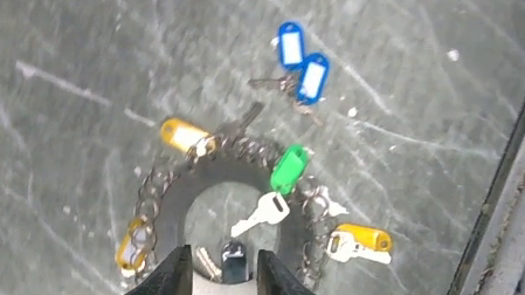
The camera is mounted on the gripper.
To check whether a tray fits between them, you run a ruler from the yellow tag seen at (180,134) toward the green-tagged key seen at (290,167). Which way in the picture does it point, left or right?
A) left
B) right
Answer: B)
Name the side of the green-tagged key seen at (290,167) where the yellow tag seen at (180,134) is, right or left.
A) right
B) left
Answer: B)
